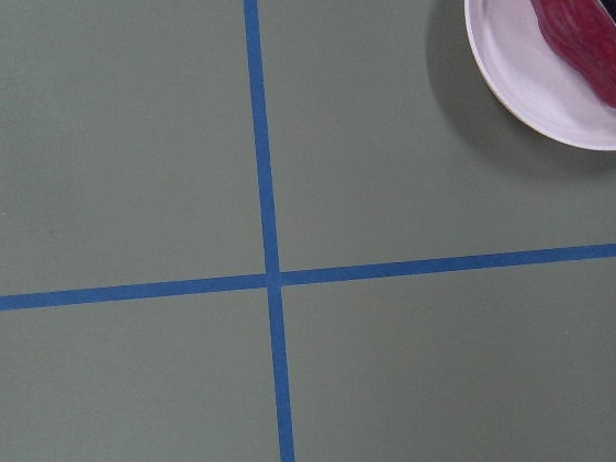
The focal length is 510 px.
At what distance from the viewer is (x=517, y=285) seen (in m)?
0.38

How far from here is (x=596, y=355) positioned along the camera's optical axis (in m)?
0.37

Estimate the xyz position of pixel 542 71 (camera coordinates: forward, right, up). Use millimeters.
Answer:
(378, 175, 118)

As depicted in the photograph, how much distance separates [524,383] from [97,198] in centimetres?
34.0

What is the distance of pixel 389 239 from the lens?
373 millimetres

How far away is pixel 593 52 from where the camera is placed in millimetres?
350

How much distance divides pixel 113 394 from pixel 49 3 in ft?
0.93

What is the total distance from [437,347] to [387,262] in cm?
7.3

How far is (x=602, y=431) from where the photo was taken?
1.219 feet

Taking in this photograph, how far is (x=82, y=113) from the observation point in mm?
371

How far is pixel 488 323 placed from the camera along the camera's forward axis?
1.223 feet

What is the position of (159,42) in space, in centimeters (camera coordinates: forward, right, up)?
(37.5, -10.7, 13.7)

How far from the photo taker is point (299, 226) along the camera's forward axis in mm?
372

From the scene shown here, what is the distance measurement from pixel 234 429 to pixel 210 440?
0.02 m

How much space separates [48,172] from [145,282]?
104 millimetres

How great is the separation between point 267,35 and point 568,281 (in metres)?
0.29

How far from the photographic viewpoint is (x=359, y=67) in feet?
1.24

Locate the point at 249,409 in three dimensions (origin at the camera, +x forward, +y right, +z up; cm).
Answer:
(36.4, -4.2, -12.9)
